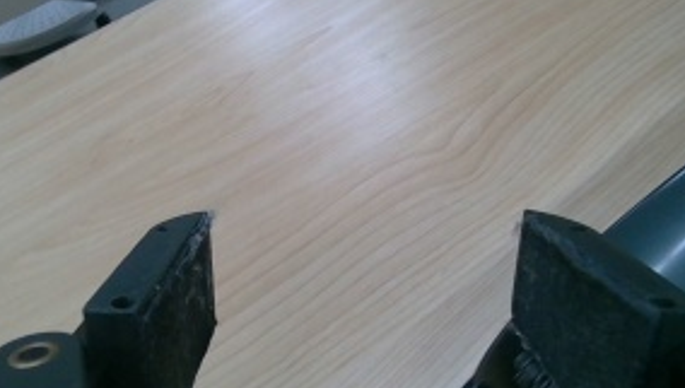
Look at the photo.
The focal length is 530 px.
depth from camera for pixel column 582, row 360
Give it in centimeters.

8.2

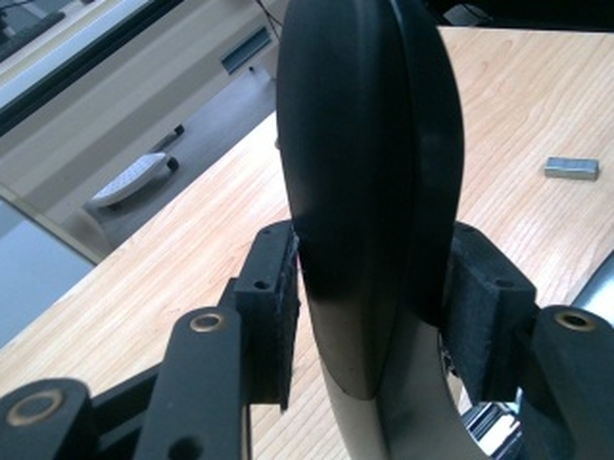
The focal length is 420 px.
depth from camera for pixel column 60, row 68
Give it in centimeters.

96.5

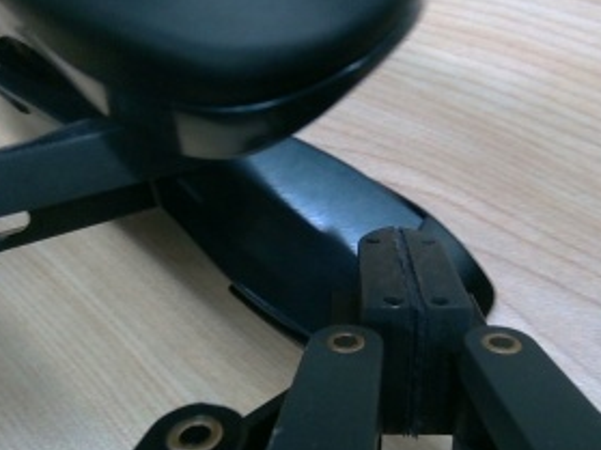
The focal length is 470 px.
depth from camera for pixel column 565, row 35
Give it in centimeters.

15.3

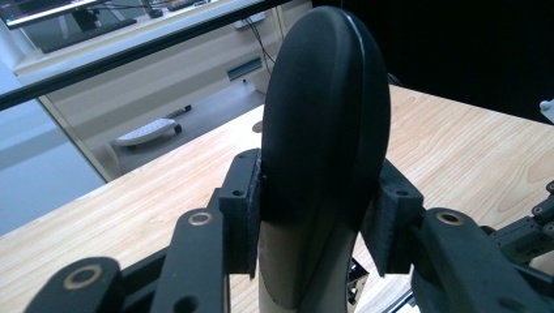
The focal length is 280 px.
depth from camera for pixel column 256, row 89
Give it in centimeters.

221.1

